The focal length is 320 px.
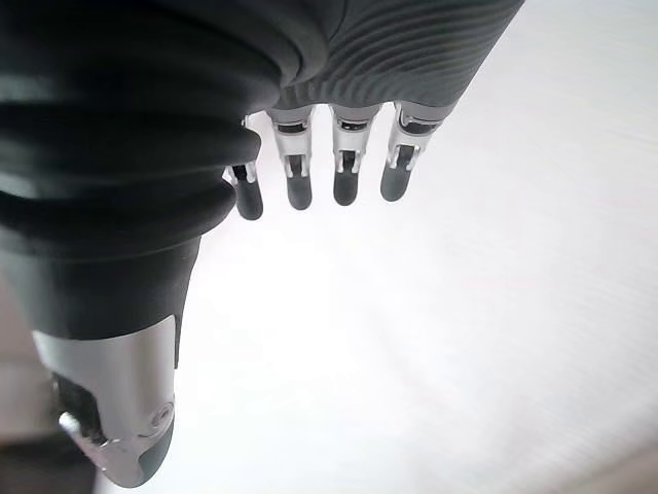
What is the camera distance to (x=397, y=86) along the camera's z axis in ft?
0.274

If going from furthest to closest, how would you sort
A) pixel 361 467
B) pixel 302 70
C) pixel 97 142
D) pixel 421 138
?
1. pixel 361 467
2. pixel 421 138
3. pixel 302 70
4. pixel 97 142

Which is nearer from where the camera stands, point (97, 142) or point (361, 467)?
point (97, 142)

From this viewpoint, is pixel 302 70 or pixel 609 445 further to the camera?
pixel 609 445

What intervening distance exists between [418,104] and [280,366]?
0.439m

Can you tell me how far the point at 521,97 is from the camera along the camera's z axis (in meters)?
0.325

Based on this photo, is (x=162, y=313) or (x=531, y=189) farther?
(x=531, y=189)

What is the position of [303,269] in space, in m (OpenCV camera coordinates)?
(-0.015, 0.012, 0.491)

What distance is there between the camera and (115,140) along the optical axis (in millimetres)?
45

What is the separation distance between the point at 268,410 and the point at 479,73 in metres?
0.505

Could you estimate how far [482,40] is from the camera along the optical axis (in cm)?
7.0

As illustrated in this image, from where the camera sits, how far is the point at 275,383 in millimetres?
476

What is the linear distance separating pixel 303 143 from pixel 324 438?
376 mm

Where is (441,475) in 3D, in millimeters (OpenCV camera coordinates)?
(124, 208, 316)

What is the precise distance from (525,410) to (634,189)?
0.197 meters

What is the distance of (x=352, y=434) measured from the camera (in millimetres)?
376

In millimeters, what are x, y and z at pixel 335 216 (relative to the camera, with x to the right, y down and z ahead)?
(33, -65, 474)

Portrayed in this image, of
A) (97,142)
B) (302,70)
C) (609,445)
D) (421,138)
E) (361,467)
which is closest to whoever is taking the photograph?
(97,142)

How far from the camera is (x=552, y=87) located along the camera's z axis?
307 mm

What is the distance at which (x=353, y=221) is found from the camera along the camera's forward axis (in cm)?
44.7

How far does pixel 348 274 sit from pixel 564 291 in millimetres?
229

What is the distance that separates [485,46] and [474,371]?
0.301 metres

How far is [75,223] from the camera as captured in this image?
48 mm
